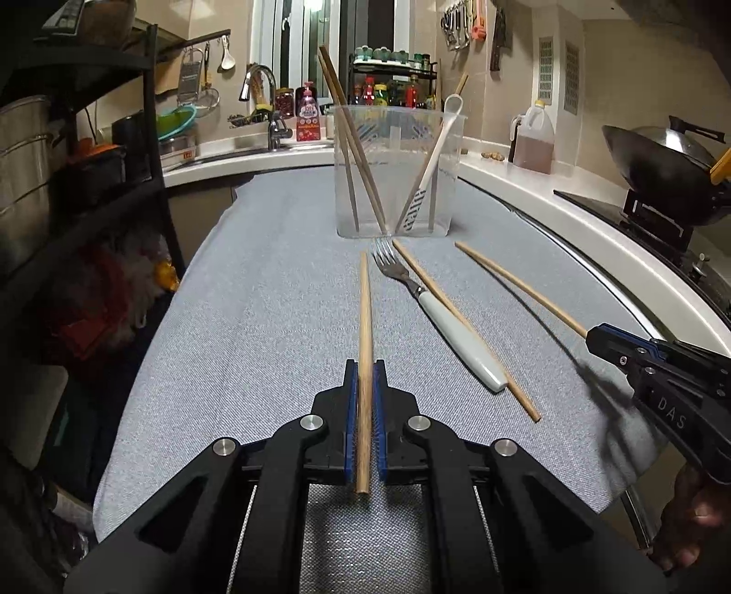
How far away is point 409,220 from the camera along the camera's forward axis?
32.8cm

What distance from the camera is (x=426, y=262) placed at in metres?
0.282

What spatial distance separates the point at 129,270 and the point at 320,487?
33.23 inches

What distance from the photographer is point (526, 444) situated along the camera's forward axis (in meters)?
0.120

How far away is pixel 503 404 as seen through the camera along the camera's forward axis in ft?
0.473

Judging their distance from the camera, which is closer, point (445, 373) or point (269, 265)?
point (445, 373)

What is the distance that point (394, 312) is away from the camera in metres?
0.215

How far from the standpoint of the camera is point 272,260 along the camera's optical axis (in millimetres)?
280

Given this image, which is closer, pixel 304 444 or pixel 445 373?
pixel 304 444

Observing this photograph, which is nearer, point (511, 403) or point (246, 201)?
point (511, 403)

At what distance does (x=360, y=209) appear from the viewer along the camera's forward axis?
314 mm

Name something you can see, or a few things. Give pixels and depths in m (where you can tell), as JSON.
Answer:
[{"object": "sink", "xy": [228, 155]}, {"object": "clear plastic holder", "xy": [398, 172]}, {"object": "wok", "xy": [663, 169]}, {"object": "wooden chopstick", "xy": [364, 315], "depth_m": 0.199}, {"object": "oil jug", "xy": [532, 137], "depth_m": 0.656}, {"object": "loose chopstick", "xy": [462, 320], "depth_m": 0.201}]

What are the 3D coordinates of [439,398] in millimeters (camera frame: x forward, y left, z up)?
(150, -42, -58)

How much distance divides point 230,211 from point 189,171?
1.257ft

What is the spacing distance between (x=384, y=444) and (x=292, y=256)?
244 millimetres

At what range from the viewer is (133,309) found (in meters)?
0.584

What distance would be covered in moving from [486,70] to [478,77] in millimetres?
58

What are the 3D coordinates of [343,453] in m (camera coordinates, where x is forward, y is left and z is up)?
(0.067, 0.006, -0.042)
